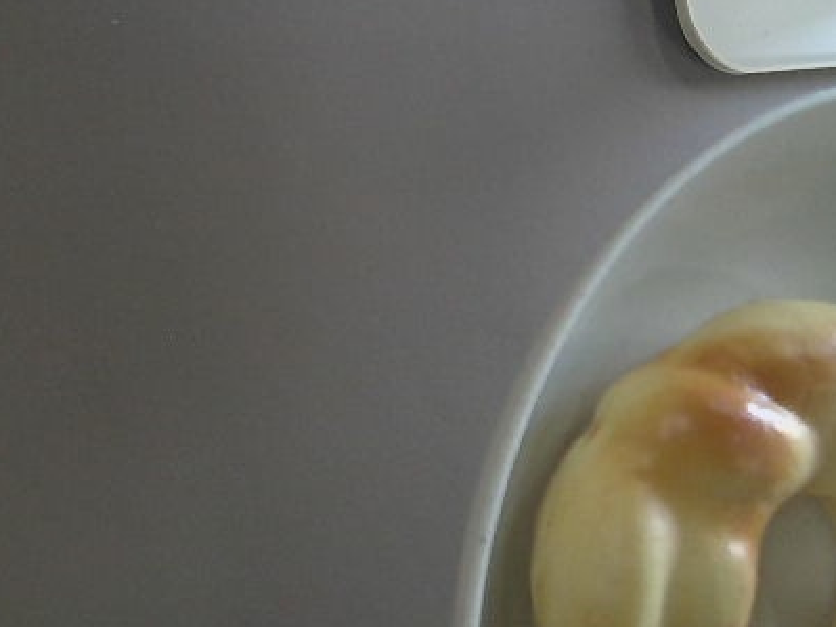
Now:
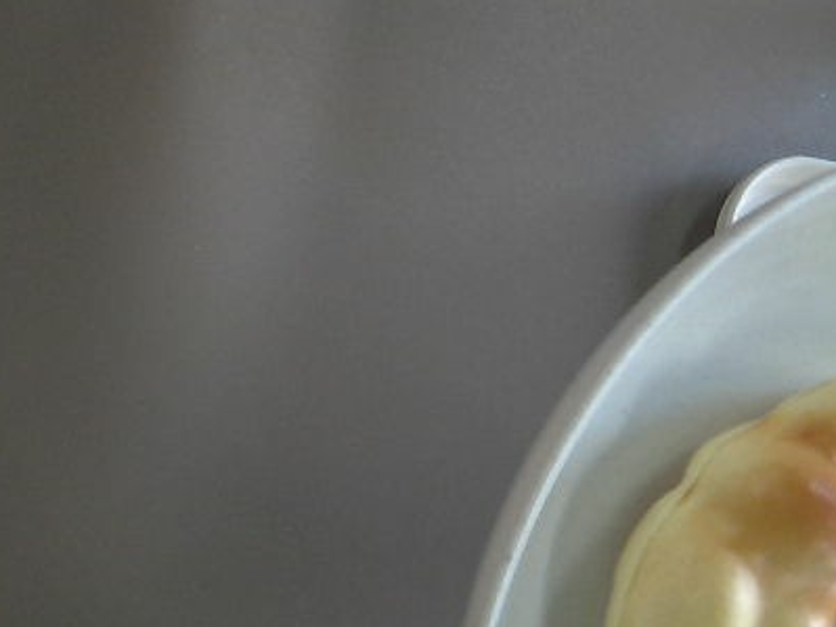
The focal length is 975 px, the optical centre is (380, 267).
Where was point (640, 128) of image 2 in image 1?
out of view
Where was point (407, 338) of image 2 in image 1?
out of view
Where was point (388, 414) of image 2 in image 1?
out of view
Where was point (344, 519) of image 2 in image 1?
out of view
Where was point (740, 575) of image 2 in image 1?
moved
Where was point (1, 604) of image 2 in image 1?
out of view
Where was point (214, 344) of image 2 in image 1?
out of view
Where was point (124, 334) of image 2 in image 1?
out of view
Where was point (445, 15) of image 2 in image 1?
out of view
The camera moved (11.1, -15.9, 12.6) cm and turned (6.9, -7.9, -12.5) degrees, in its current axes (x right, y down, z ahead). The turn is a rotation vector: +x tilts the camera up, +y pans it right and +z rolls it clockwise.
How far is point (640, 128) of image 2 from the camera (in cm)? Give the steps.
Match in image 1: out of view, so can't triangulate
Depth by eye ≈ 33.7 cm
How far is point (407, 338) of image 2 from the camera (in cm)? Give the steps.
Match in image 1: out of view, so can't triangulate
Depth by eye ≈ 30.1 cm
